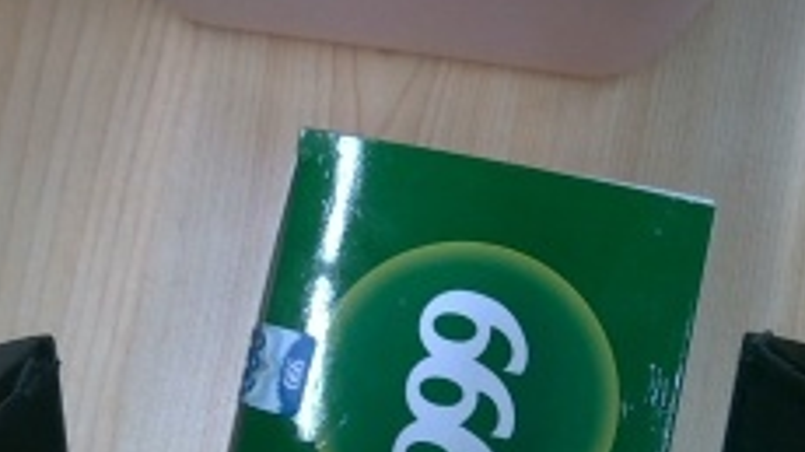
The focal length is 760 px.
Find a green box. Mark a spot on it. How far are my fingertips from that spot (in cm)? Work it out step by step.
Where the fingertips would meet: pixel (380, 376), depth ≈ 11.4 cm
Green box: pixel (467, 355), depth ≈ 13.5 cm
Ahead = object depth − fingertip depth = 13.5 − 11.4 = 2.1 cm
Right of the fingertips ≈ 1.7 cm
Down from the fingertips ≈ -0.2 cm
Straight-line distance = √(ahead² + right² + down²) = √(2.1² + 1.7² + (-0.2)²) = 2.7 cm
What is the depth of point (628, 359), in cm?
13.2
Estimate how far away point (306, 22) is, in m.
0.207
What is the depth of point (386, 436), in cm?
13.5
